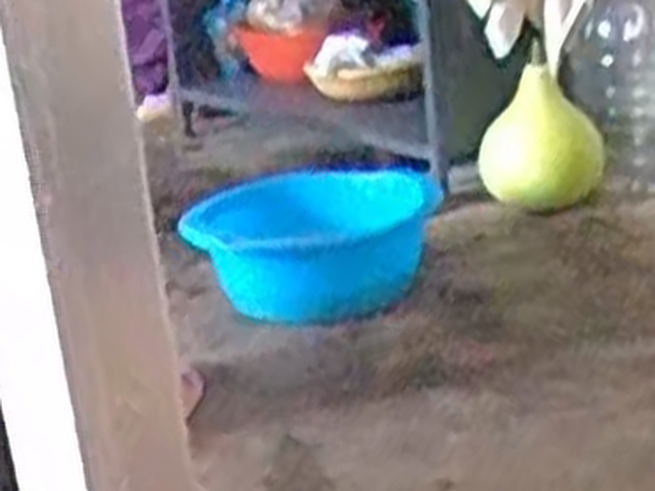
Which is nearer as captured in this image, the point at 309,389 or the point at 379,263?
the point at 309,389

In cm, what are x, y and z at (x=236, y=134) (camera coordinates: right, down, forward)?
(-15.4, -19.0, 238.4)

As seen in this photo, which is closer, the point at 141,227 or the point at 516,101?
the point at 141,227

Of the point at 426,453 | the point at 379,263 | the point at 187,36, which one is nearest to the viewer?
the point at 426,453

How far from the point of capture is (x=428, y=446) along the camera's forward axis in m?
1.288

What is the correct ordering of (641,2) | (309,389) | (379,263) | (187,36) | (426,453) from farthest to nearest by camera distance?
1. (187,36)
2. (641,2)
3. (379,263)
4. (309,389)
5. (426,453)

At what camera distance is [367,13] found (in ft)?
6.992

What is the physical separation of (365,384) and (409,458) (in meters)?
0.134

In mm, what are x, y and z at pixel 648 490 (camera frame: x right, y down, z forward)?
(288, 220, 1183)

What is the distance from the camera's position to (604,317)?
5.341ft

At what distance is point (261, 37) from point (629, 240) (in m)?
0.860

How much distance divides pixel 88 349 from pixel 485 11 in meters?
1.685

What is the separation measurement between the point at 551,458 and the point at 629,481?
8.1 cm

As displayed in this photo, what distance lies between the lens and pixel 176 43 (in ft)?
8.111

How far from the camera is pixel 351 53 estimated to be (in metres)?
2.116

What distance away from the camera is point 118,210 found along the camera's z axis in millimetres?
255

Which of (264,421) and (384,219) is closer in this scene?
(264,421)

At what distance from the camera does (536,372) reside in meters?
1.461

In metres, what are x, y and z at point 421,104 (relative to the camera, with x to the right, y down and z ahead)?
(0.135, -0.200, 1.935)

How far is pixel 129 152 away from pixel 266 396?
1177 millimetres

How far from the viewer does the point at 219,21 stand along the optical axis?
2.419 metres

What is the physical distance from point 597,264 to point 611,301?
88 millimetres

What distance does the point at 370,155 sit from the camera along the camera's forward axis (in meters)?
2.073
